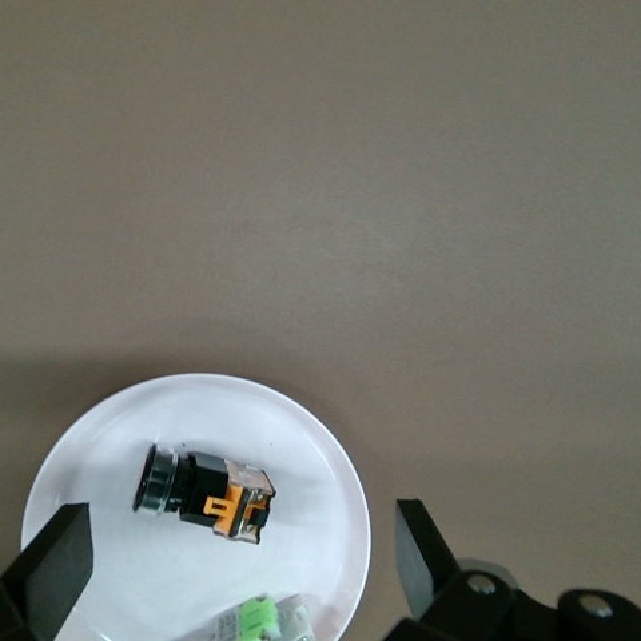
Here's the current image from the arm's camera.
Teleop check — nudging the hand 200 millimetres forward, would it still be short of the white plate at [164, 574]?
no
In the wrist view, how should the gripper be shifted to sit in line with the white plate?
51 millimetres to the left, 97 millimetres down
